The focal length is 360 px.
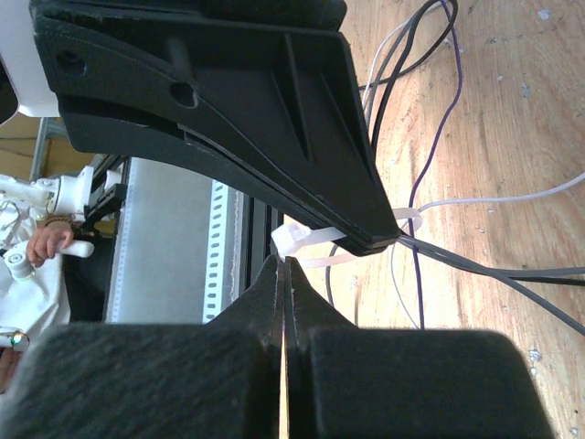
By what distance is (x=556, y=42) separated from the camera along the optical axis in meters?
0.176

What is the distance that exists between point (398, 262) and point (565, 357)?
0.094 meters

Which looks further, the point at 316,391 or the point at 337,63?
the point at 337,63

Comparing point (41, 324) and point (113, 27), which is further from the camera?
point (41, 324)

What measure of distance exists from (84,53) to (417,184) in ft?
0.606

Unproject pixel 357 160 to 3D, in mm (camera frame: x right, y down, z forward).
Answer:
(23, -22, 129)

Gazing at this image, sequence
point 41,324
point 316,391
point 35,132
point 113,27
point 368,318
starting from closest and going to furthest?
point 316,391 → point 113,27 → point 368,318 → point 41,324 → point 35,132

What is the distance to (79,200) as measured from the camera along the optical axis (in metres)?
0.918

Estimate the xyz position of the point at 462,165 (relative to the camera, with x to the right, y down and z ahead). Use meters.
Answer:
(0.095, -0.032, 0.203)

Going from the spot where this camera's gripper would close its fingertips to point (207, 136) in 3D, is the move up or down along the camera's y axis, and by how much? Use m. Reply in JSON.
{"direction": "up", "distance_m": 0.046}

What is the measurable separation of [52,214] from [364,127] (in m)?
1.012

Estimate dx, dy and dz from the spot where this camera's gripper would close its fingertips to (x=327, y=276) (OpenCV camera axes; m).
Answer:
(0.030, 0.023, 0.120)

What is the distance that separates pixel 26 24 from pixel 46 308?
34.78 inches

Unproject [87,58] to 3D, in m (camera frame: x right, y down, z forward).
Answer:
(-0.060, -0.047, 0.103)

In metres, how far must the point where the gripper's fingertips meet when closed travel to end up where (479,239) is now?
0.111

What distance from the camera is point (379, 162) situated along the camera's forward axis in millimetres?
250

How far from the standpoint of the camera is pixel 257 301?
0.310 feet

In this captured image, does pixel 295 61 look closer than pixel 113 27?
No

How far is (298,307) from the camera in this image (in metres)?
0.089

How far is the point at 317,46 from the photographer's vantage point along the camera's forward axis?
135 mm

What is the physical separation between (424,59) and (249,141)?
175 mm

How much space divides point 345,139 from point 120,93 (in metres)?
0.077

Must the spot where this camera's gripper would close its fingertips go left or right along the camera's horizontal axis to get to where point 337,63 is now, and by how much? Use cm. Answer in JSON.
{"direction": "right", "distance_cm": 2.2}

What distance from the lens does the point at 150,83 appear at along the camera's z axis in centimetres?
10.9

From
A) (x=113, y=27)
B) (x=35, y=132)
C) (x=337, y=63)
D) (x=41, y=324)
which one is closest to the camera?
(x=113, y=27)

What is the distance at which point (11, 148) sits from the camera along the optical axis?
7.073ft

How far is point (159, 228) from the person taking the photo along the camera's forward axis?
550 mm
